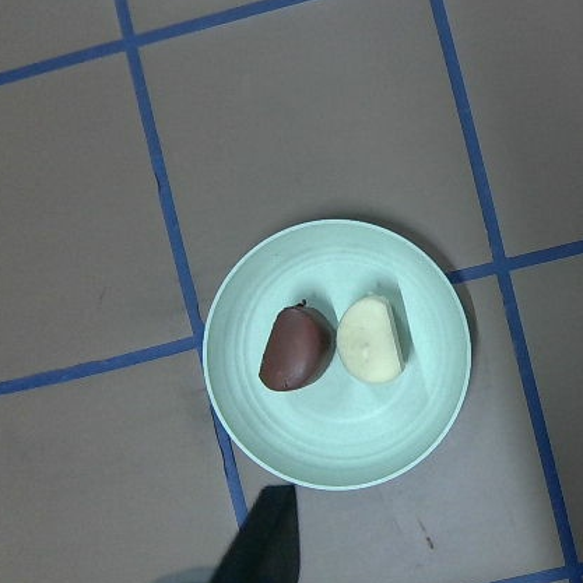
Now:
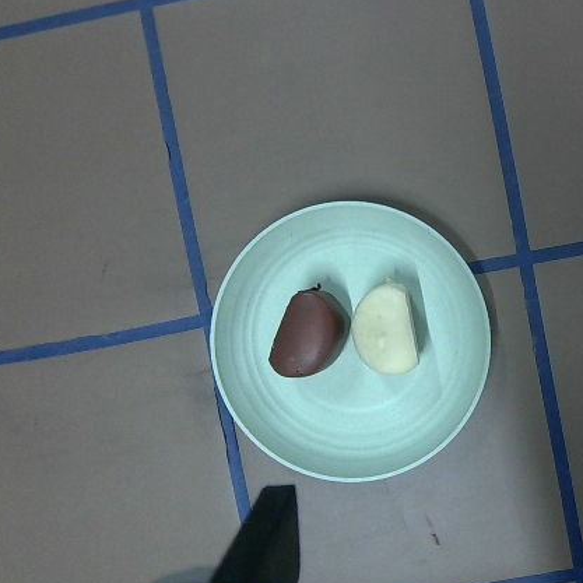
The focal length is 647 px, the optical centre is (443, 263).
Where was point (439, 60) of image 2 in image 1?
[409, 81]
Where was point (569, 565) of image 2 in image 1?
[561, 563]
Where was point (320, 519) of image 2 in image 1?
[317, 528]
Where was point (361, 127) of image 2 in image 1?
[338, 149]
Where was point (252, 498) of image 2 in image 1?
[250, 505]
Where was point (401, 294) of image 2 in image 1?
[382, 305]
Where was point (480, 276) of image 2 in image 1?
[459, 285]
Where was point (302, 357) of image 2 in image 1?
[290, 370]
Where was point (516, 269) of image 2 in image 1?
[493, 276]
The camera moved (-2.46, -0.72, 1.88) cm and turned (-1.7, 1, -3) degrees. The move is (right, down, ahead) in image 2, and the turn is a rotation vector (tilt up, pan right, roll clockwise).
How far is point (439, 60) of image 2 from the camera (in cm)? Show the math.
Match in image 1: (409, 81)
Lens distortion: small
With the camera's turn undone = (409, 81) rotated by (1.7, -1, 3) degrees = (407, 58)
Parallax in x = 407 - 439 = -32 px
Pixels from centre = 407 - 443 = -36 px
Depth = (focal length * move right - pixels from centre * move ahead) / parallax = (647 * (-2.46) - (-36) * 1.88) / (-32) = (-1591.62 - (-67.68)) / (-32) = -1523.94 / (-32) = 47.6 cm
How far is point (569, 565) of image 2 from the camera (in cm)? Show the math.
Match in image 1: (561, 563)
Lens distortion: small
With the camera's turn undone = (561, 563) rotated by (1.7, -1, 3) degrees = (533, 545)
Parallax in x = 533 - 569 = -36 px
Pixels from centre = 533 - 443 = 90 px
Depth = (focal length * move right - pixels from centre * move ahead) / parallax = (647 * (-2.46) - 90 * 1.88) / (-36) = (-1591.62 - 169.2) / (-36) = -1760.82 / (-36) = 48.9 cm
